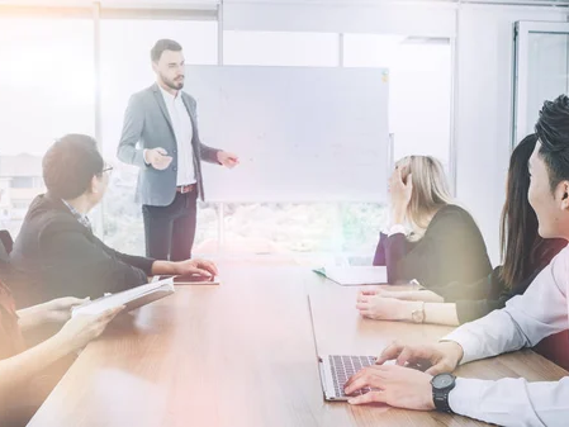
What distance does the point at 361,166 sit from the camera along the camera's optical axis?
4.87 m

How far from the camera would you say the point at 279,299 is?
2.28 metres

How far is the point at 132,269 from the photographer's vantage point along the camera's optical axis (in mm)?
2490

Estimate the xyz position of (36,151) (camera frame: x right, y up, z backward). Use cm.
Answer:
(-194, 48, -507)

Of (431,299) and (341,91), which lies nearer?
(431,299)

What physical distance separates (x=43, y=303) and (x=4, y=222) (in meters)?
3.10

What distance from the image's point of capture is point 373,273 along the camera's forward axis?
269 centimetres

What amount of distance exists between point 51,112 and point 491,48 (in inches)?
135

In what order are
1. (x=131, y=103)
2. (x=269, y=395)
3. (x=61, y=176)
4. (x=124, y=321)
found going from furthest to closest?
(x=131, y=103) → (x=61, y=176) → (x=124, y=321) → (x=269, y=395)

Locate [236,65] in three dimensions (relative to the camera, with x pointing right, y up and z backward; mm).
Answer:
(-353, 1089, -4765)

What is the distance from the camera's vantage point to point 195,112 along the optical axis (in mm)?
4713

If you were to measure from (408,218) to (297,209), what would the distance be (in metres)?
1.93

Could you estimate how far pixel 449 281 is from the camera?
2699 mm

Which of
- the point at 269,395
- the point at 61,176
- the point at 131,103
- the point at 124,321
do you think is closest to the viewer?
the point at 269,395

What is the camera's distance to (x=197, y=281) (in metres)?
2.62

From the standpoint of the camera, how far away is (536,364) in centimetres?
150

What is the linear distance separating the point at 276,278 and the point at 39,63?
3.26m

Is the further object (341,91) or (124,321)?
(341,91)

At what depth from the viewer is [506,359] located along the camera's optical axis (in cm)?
155

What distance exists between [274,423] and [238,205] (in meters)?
3.75

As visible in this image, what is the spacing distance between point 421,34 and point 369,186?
1.25 metres

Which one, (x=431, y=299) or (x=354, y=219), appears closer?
(x=431, y=299)

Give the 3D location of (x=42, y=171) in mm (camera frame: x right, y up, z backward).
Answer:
(-953, 165, -2563)
